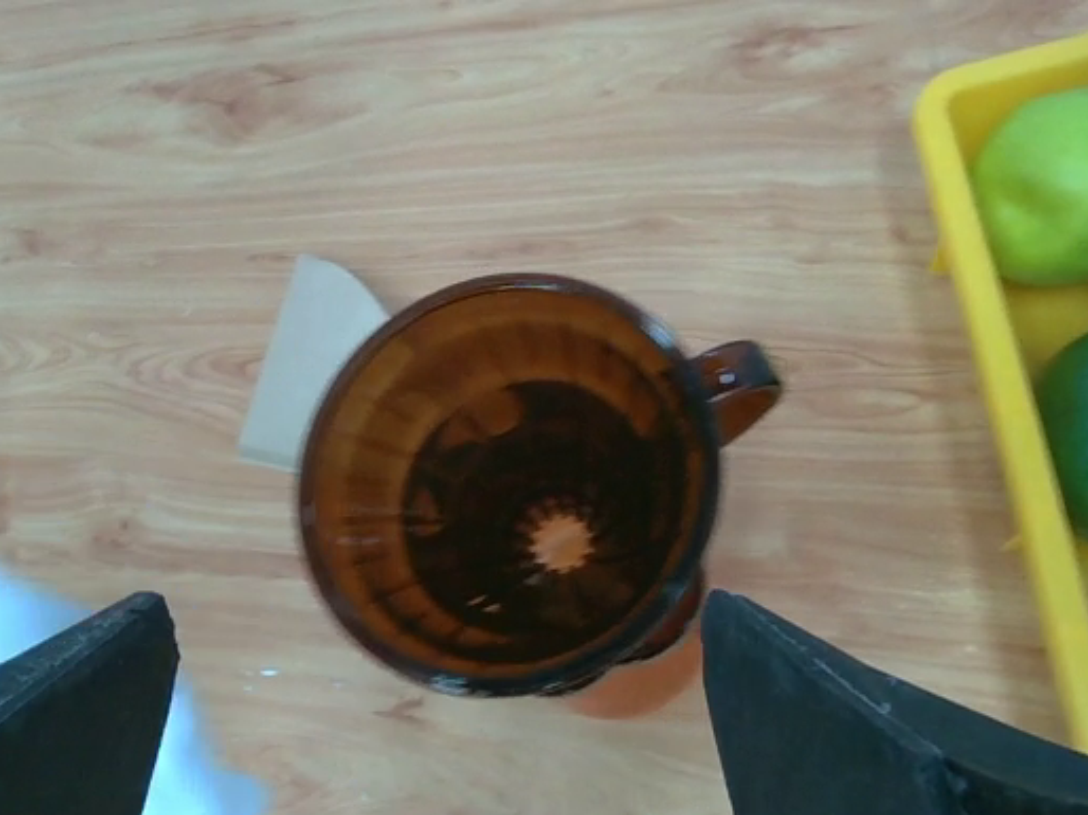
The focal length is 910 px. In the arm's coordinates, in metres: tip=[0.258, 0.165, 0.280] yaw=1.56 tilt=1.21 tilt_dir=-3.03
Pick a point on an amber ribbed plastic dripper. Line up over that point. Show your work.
Amber ribbed plastic dripper: at (511, 477)
Spot straight below the gripper: (502, 664)
Gap right in the image: about -0.010 m
Gap up in the image: about 0.063 m
Image right, in the arm's axes = (cos(yaw), sin(yaw)) = (cos(1.56), sin(1.56)) = (0.011, 1.000)
Image up, in the arm's axes = (-sin(yaw), cos(yaw)) = (-1.000, 0.011)
Move = gap right * image right + gap up * image up = -0.010 * (0.011, 1.000) + 0.063 * (-1.000, 0.011) = (-0.063, -0.009) m
Target = tip + move = (0.258, 0.165) + (-0.063, -0.009) = (0.195, 0.156) m
Length of the move = sqrt((-0.063)^2 + (-0.009)^2) = 0.064 m
Lined up before moving (within 0.02 m)? 0.064 >= 0.02, so no
